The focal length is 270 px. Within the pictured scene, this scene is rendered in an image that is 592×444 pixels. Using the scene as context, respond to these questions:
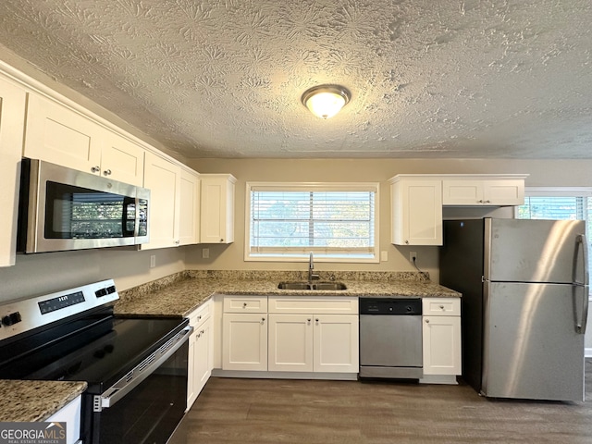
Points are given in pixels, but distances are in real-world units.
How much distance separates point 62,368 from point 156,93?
1.61 metres

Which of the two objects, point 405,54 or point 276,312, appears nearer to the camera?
point 405,54

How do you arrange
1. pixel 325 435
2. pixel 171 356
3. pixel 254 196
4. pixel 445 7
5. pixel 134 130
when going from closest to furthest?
pixel 445 7
pixel 171 356
pixel 325 435
pixel 134 130
pixel 254 196

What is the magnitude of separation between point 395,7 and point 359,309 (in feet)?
7.73

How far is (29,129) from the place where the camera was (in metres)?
1.10

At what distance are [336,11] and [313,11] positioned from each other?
0.31 ft

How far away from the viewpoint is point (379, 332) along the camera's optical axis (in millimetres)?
2645

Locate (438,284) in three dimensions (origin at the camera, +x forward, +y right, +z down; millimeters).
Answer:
(3162, 1683, 735)

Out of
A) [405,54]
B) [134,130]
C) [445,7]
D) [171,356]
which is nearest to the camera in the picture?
[445,7]

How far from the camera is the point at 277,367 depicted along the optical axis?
2.67m

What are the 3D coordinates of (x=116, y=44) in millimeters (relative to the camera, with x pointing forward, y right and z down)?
(1313, -880, -867)

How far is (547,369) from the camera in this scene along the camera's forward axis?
7.75 ft

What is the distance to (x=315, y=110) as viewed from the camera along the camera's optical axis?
1.79m

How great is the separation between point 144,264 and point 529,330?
11.5 ft

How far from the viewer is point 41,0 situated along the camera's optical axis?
3.51ft

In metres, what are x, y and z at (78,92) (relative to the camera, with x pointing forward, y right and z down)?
(1.78, -1.44, -0.85)

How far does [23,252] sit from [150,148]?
1148 millimetres

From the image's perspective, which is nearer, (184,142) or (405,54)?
(405,54)

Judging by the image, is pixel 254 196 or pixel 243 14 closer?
pixel 243 14

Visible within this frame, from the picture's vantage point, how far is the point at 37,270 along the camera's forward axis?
146 cm

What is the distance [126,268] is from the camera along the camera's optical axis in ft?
7.31

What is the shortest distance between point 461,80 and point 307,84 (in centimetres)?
91

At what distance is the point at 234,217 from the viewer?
3.37 metres
